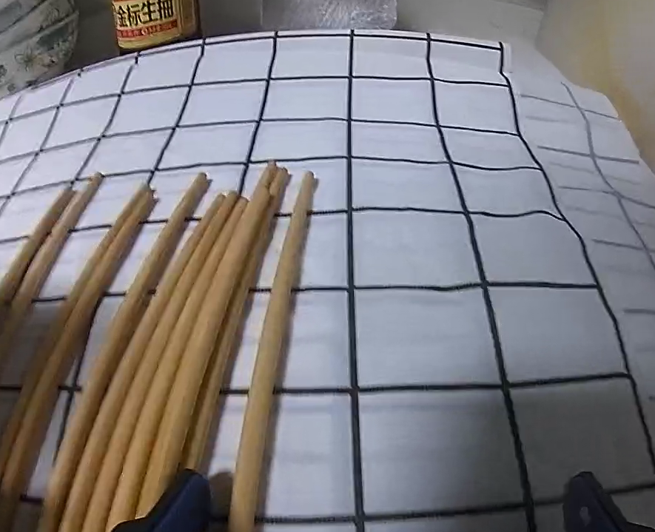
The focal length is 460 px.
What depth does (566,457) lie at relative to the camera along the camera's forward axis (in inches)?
4.44

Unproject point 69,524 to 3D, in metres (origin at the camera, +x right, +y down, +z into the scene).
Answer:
(-0.077, 0.067, 0.099)

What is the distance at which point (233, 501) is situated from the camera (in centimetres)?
10.7

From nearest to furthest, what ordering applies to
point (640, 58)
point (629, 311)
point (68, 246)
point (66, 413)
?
point (66, 413)
point (629, 311)
point (68, 246)
point (640, 58)

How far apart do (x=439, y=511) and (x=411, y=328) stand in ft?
0.197

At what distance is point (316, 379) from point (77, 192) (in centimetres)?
16.2

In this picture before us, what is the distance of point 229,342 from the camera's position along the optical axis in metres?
0.144

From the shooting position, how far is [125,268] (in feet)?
0.552

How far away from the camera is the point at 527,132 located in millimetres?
237

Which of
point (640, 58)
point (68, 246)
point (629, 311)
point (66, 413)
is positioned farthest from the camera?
point (640, 58)

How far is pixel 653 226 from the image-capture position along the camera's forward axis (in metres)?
0.193

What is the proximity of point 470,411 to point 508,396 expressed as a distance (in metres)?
0.014

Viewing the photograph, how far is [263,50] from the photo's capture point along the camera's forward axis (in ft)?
0.875

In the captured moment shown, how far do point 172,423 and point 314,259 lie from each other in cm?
7.7

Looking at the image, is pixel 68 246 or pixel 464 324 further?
pixel 68 246

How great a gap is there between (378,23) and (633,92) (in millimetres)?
179

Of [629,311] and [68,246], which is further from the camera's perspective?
[68,246]

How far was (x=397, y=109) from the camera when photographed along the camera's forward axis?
0.244m

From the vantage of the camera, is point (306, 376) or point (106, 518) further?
point (306, 376)

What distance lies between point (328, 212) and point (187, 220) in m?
0.058

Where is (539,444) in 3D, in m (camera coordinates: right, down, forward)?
(0.062, 0.051, 0.116)

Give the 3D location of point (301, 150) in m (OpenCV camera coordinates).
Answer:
(-0.013, -0.056, 0.217)

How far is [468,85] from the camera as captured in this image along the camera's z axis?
9.88 inches
